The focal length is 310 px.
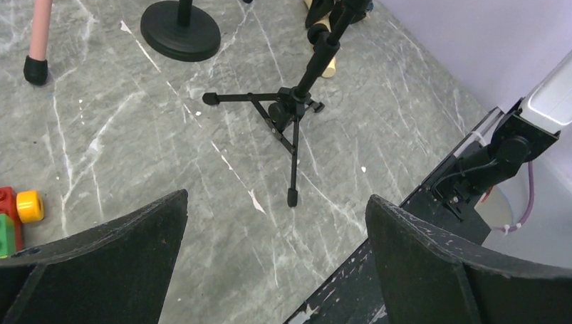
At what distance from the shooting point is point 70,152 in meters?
0.311

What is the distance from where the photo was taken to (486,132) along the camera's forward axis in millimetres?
634

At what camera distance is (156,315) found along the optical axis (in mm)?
117

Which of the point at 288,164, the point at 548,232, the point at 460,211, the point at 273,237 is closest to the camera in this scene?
the point at 273,237

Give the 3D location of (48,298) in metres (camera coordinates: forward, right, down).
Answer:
(0.063, -0.049, 0.028)

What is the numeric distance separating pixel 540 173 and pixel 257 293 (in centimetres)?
66.3

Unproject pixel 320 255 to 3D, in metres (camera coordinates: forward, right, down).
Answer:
(0.360, 0.040, 0.110)

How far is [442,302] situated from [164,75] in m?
0.408

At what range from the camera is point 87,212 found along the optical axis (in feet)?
0.955

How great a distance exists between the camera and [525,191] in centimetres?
57.9

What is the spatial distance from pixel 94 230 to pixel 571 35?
807mm

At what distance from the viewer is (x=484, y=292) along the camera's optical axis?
60 mm

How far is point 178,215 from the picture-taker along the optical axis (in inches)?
5.43

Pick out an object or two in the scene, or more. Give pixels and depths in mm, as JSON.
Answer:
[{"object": "table", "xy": [276, 238], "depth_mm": 349}]

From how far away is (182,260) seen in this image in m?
0.302

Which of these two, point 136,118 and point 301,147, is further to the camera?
point 301,147

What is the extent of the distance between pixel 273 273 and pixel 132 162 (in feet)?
0.630

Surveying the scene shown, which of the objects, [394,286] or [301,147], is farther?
[301,147]
